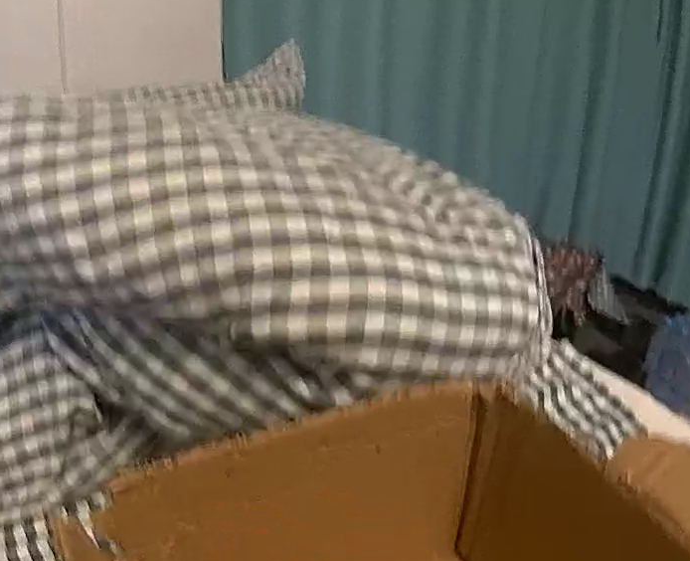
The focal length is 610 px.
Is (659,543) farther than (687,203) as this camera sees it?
No

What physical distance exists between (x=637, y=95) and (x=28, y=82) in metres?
1.88

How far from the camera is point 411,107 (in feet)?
5.35

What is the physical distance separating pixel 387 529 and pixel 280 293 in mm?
162

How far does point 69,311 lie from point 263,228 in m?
0.17

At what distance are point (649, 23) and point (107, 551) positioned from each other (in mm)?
2252

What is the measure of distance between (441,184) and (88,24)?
0.99m

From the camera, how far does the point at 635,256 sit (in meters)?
2.27

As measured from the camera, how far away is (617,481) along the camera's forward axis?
261 mm

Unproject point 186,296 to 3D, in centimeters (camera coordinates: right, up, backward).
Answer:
(-8.4, -0.7, -32.2)

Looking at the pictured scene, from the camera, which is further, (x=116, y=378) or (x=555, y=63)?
(x=555, y=63)

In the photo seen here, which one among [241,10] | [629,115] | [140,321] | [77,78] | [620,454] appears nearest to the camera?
[620,454]

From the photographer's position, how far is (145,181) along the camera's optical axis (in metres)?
0.32

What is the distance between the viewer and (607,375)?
1.915ft

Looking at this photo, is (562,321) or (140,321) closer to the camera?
(140,321)

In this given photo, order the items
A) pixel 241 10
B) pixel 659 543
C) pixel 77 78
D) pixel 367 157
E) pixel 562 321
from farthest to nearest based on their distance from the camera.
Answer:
pixel 562 321, pixel 241 10, pixel 77 78, pixel 367 157, pixel 659 543

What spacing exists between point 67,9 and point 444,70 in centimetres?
98.8

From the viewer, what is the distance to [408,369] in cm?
33.5

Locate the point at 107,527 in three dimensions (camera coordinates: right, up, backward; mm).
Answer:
(-117, -116, -266)

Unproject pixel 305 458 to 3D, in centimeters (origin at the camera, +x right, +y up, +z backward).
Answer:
(-2.1, -9.2, -30.9)

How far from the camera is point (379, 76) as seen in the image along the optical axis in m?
1.54

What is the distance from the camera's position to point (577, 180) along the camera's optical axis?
6.682 feet

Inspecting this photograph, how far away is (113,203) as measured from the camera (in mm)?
318
